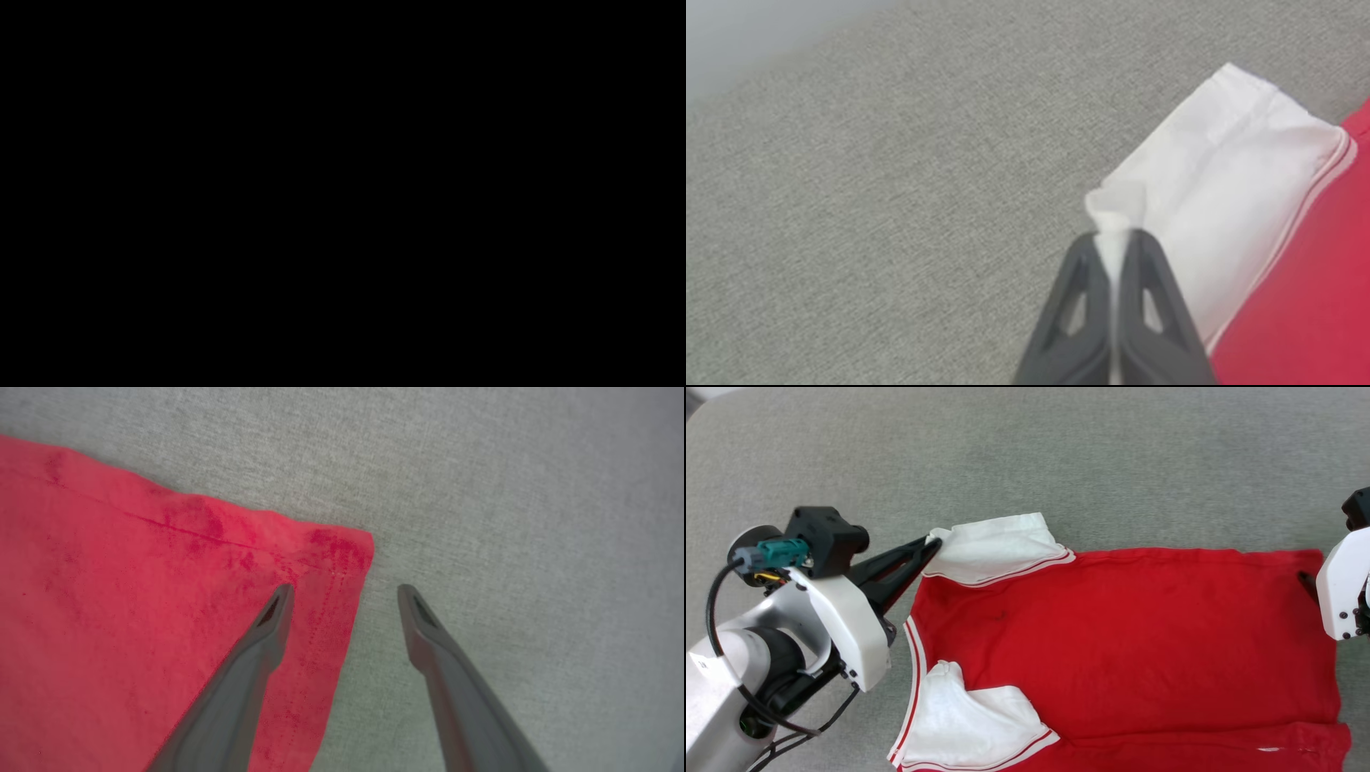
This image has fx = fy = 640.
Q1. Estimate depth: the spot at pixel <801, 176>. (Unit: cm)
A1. 32.6

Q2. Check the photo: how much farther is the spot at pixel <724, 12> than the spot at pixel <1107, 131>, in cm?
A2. 22.1

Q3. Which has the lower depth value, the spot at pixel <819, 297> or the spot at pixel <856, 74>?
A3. spot at pixel <819, 297>

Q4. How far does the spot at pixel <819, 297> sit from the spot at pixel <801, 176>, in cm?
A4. 6.9

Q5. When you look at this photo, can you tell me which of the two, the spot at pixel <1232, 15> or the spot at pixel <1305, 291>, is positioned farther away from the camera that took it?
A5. spot at pixel <1232, 15>

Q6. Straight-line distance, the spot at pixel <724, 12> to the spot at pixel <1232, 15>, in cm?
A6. 38.8

